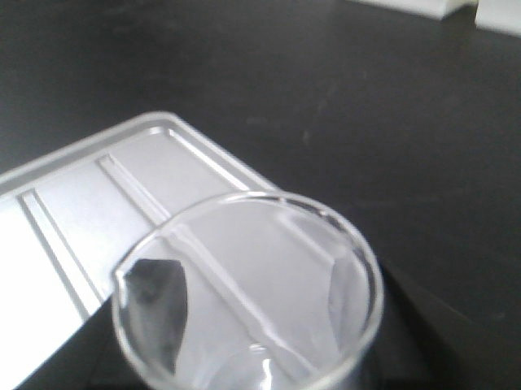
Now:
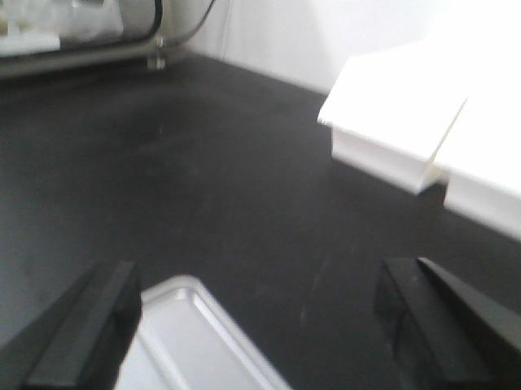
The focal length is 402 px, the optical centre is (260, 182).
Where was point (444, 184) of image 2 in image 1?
[475, 5]
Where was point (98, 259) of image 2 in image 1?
[54, 107]
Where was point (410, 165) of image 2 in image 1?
out of view
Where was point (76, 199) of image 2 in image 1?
[32, 58]
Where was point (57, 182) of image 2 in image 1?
[10, 45]
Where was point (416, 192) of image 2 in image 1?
[439, 17]
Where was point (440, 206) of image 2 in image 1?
[471, 27]
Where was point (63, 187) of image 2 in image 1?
[17, 49]
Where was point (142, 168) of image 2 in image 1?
[109, 26]
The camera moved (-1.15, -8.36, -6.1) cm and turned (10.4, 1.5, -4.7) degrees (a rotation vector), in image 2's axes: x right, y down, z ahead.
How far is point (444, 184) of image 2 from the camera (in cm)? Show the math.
In image 1: (475, 5)
Lens distortion: small
Corrected for the turn = (475, 5) rotated by (-10.4, -1.5, 4.7) degrees = (460, 104)
Parallax in y = 104 − 184 = -80 px
Pixels from centre = 104 − 182 = -78 px
Depth = (focal length × move down − pixels from centre × move ahead) / parallax = (402 × (-8.36) − (-78) × (-6.1)) / (-80) = (-3360.72 − 475.8) / (-80) = -3836.52 / (-80) = 48.0 cm
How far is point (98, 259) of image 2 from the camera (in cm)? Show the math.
In image 1: (54, 107)
Lens distortion: small
Corrected for the turn = (54, 107) rotated by (-10.4, -1.5, 4.7) degrees = (49, 163)
Parallax in y = 163 − 259 = -96 px
Pixels from centre = 163 − 182 = -19 px
Depth = (focal length × move down − pixels from centre × move ahead) / parallax = (402 × (-8.36) − (-19) × (-6.1)) / (-96) = (-3360.72 − 115.9) / (-96) = -3476.62 / (-96) = 36.2 cm
